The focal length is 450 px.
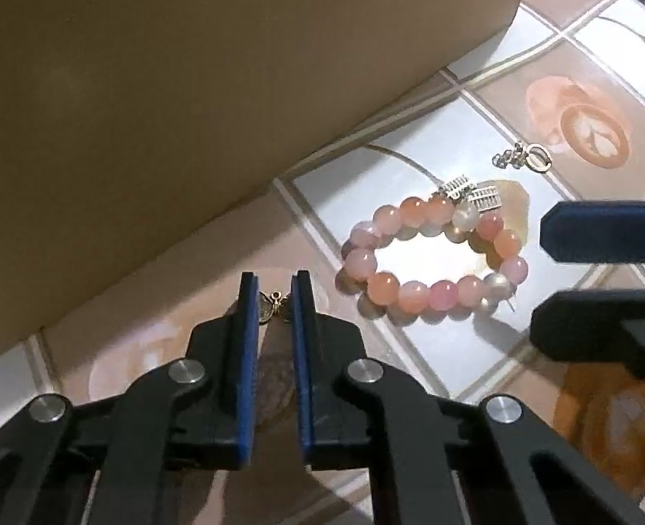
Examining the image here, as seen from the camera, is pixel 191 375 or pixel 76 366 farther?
pixel 76 366

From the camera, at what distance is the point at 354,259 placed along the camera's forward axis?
0.443 ft

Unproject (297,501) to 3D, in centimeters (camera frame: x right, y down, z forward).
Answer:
(-0.5, 6.4, 10.7)

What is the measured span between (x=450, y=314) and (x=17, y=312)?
0.126 meters

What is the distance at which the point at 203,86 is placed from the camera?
0.298 ft

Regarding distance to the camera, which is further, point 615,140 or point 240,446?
point 615,140

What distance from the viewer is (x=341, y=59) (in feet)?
0.396

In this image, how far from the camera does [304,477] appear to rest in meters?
0.110

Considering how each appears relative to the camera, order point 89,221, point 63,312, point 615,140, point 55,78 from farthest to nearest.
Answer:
point 615,140 → point 63,312 → point 89,221 → point 55,78

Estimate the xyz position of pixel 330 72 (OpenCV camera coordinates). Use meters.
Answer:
(0.003, -0.055, 0.123)

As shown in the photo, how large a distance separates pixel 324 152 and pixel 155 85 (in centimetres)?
8.4

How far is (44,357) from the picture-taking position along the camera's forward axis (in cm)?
11.5

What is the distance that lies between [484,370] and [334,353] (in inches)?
2.33

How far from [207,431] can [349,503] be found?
0.056 metres

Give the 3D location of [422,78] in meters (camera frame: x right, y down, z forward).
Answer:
(0.044, -0.075, 0.174)

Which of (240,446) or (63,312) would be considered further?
(63,312)

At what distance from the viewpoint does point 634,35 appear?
0.659 feet

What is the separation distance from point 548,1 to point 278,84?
21.5cm

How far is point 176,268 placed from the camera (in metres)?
0.133

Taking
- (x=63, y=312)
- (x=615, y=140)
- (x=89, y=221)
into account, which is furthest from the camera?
(x=615, y=140)

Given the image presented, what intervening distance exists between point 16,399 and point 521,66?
250mm

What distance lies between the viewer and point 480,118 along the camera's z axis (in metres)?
0.173

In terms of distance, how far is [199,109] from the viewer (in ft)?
0.316
